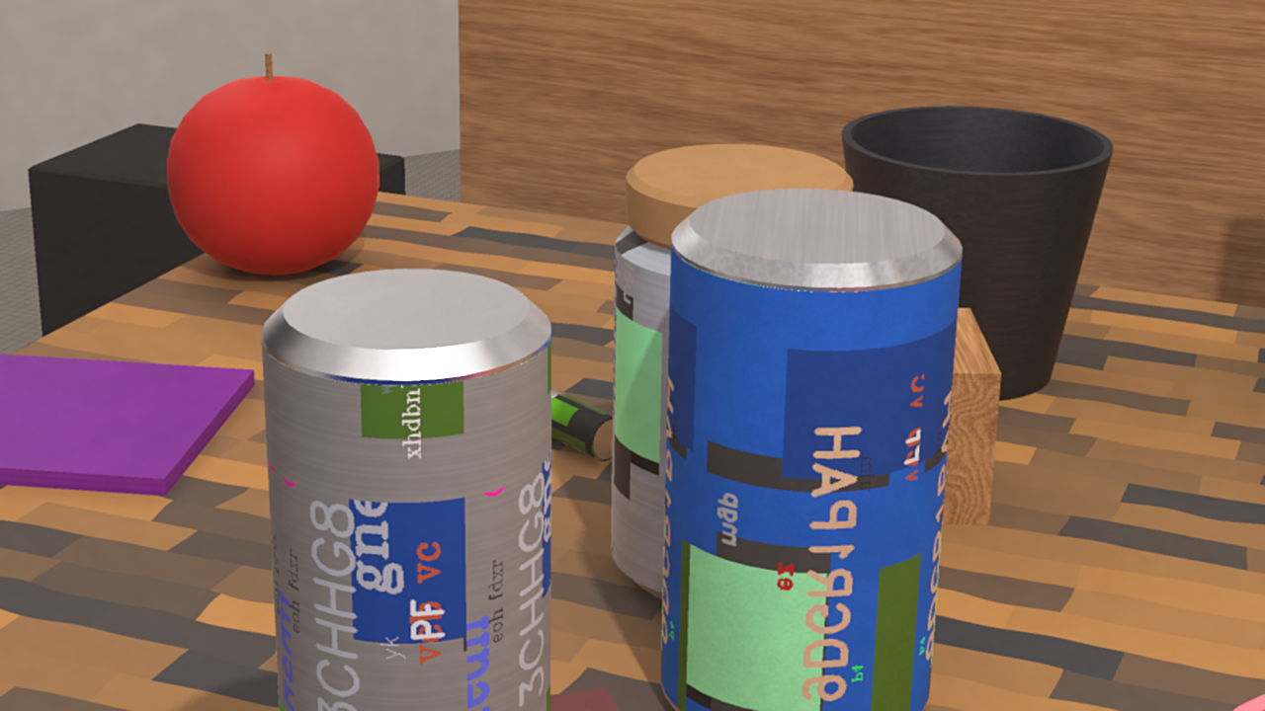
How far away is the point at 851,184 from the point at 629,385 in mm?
78

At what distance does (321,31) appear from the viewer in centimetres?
407.7

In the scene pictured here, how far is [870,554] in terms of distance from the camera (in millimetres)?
481

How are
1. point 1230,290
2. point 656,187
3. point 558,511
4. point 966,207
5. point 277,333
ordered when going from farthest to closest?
point 1230,290, point 966,207, point 558,511, point 656,187, point 277,333

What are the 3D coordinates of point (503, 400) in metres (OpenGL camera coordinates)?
(-0.023, -0.008, -0.378)

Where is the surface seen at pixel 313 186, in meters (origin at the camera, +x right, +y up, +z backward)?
(-0.118, 0.063, -0.789)

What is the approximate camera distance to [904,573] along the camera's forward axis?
489 mm

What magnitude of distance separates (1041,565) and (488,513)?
26.0 centimetres

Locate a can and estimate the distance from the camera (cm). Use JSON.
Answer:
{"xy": [805, 451], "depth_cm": 46.9}

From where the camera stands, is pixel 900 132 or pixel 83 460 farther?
pixel 900 132

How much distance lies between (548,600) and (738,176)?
6.86 inches

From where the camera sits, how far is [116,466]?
63.9 centimetres

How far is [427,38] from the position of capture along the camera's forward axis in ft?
13.773

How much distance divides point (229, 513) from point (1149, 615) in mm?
262

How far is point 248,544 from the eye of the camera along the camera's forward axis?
604 millimetres

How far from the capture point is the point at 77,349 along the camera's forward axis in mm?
748

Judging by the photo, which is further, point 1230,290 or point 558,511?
point 1230,290

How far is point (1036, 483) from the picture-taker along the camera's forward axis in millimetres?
652
